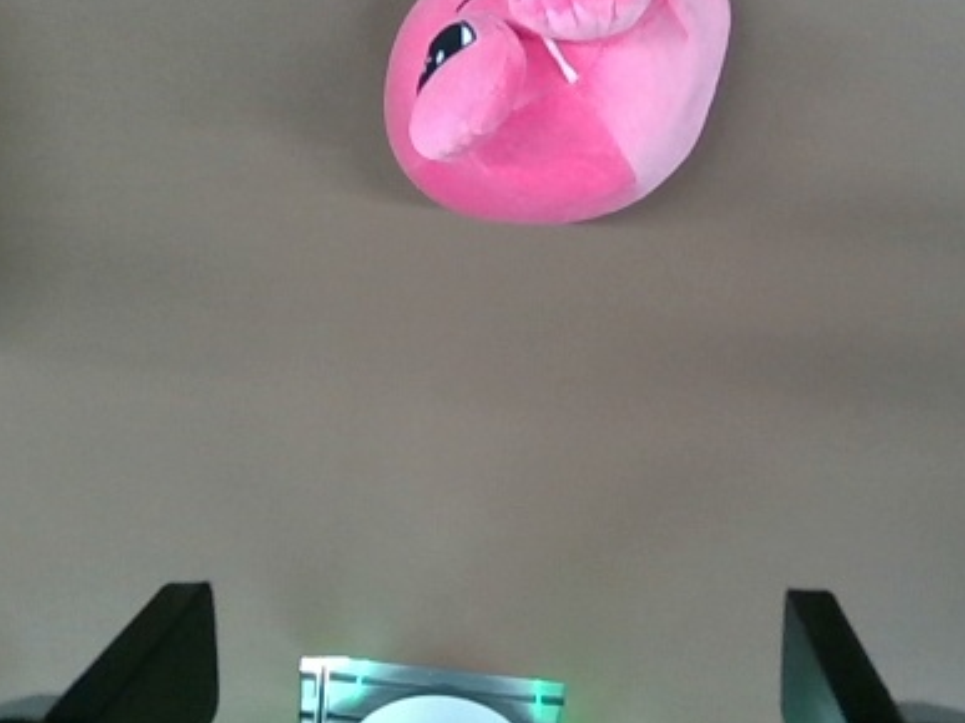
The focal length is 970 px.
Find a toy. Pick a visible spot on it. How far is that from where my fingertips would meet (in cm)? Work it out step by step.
Where the fingertips would meet: at (511, 612), depth ≈ 16.4 cm
Toy: at (554, 68), depth ≈ 40.0 cm
Ahead = object depth - fingertip depth = 40.0 - 16.4 = 23.6 cm
Right of the fingertips ≈ 0.3 cm
Down from the fingertips ≈ -13.9 cm
Total distance = √(ahead² + right² + down²) = √(23.6² + 0.3² + (-13.9)²) = 27.4 cm
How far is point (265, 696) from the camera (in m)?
0.716
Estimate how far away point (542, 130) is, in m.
0.420
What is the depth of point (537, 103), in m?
0.409
